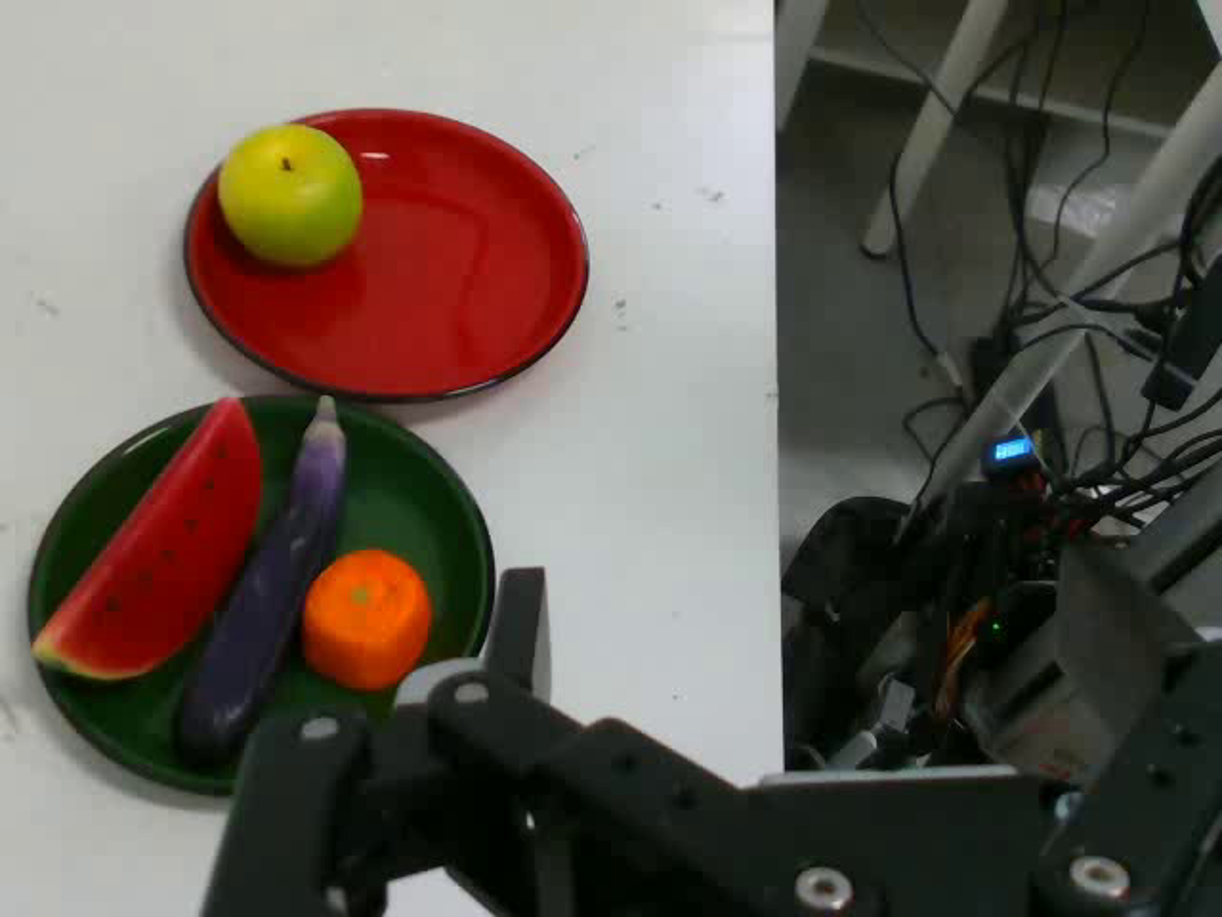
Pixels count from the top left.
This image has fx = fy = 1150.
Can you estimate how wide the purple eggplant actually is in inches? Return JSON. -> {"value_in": 1.3}
